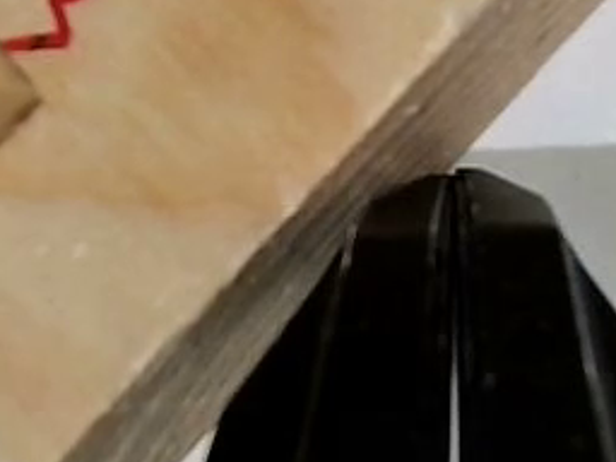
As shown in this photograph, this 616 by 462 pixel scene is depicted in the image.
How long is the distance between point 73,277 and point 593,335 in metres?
0.062

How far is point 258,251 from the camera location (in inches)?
3.45

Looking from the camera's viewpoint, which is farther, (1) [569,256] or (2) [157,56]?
(2) [157,56]

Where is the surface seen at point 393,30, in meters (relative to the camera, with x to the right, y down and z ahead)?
(0.010, -0.023, 0.083)

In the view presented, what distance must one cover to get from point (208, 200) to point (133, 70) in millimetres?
21

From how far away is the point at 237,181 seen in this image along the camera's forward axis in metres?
0.089

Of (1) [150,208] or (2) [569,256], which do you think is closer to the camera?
(2) [569,256]

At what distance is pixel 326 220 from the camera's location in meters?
0.092

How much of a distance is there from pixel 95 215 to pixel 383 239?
0.126 feet

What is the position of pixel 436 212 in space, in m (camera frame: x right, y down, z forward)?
(0.014, -0.002, 0.082)

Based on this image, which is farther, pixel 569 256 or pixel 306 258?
pixel 306 258

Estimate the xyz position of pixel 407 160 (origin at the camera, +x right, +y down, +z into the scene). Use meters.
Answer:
(0.013, -0.009, 0.097)

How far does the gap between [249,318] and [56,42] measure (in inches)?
1.76

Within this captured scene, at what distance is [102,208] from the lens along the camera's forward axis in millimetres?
96

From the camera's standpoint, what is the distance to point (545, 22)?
9.4cm

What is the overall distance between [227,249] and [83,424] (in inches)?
1.01

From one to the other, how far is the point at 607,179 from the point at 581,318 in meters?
0.043

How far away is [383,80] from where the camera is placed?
8.3cm

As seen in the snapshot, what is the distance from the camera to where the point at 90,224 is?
9.7 centimetres

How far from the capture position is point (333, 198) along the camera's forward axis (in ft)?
0.293

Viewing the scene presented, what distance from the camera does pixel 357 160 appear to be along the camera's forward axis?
0.087 metres
